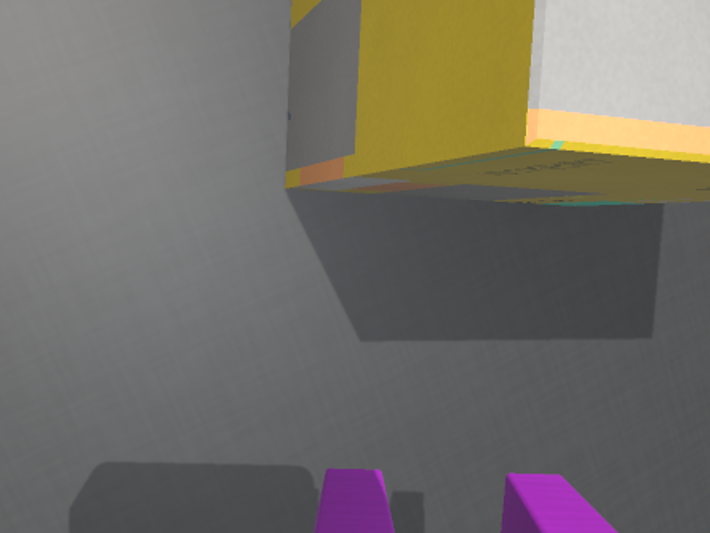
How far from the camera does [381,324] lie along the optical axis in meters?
0.175

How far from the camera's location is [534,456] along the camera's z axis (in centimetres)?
19.4

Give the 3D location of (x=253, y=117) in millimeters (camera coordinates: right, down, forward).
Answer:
(-23, -33, 160)

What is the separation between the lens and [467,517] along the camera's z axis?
0.187 meters

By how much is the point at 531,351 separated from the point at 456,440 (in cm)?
3.2

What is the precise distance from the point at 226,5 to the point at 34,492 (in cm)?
11.4

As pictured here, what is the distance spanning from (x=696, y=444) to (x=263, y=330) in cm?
13.8

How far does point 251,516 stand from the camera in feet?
0.543

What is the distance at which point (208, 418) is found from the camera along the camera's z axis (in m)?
0.161

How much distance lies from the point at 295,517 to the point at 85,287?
2.93 inches

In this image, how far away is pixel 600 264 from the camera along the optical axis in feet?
0.647

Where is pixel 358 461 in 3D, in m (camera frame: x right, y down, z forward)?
(0.001, 0.049, 0.175)

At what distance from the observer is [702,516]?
0.217 meters

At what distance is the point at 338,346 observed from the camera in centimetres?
17.1
